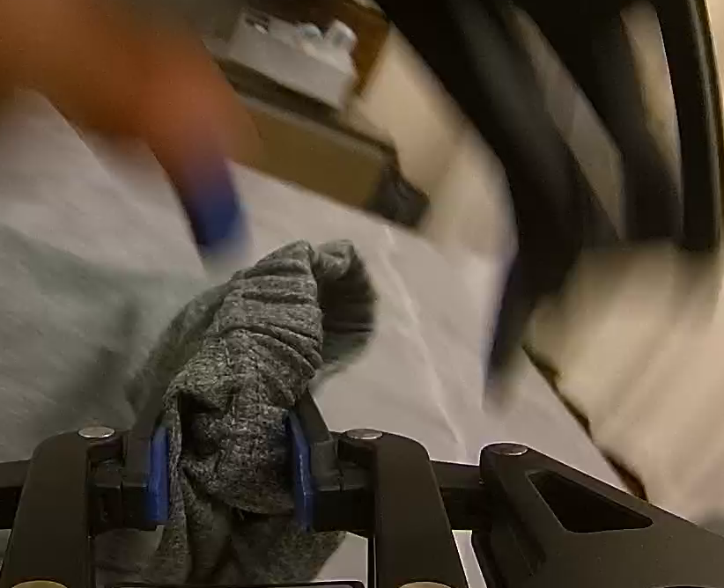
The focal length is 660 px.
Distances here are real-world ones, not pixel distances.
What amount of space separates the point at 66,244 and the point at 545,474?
309 millimetres

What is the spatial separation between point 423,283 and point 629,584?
521 mm

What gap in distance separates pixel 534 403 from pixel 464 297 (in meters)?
0.166

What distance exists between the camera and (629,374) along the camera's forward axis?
5.668 feet

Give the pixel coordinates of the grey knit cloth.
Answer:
(269, 312)

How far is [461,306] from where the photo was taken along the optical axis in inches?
22.88

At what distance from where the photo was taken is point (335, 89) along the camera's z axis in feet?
4.851

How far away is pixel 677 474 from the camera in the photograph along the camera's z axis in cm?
153.8

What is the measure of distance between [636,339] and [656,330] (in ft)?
0.230

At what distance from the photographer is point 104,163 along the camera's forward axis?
1.534 ft

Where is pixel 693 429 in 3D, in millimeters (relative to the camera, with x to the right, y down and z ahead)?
(867, 345, 1526)

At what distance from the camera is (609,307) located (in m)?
1.814

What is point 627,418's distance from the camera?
170.5cm

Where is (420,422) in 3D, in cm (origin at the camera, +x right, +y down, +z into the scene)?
(3.3, 7.0, 35.7)

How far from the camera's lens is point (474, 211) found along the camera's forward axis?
1836mm
